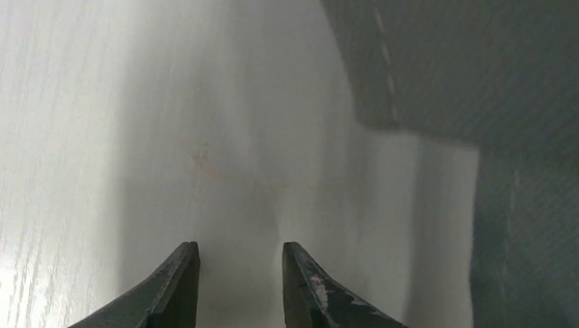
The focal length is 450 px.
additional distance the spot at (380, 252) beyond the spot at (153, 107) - 2.5cm
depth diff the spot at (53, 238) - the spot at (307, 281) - 2.3cm
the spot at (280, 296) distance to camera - 15.3cm
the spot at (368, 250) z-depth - 16.7cm
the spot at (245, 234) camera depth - 15.0cm
